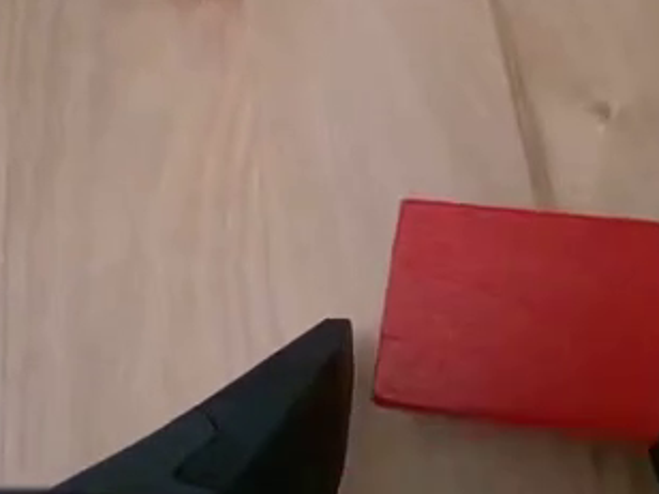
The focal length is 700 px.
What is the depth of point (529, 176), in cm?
12.1
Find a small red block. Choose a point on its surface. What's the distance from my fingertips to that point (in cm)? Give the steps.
Where the fingertips would meet: at (496, 362), depth ≈ 11.0 cm
Small red block: at (523, 343), depth ≈ 9.0 cm
Forward = object depth − fingertip depth = 9.0 − 11.0 = -2.0 cm
Right of the fingertips ≈ 0.2 cm
Down from the fingertips ≈ -0.6 cm
Distance = √(forward² + right² + down²) = √((-2.0)² + 0.2² + (-0.6)²) = 2.1 cm
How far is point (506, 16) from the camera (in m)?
0.131
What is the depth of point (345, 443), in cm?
10.0
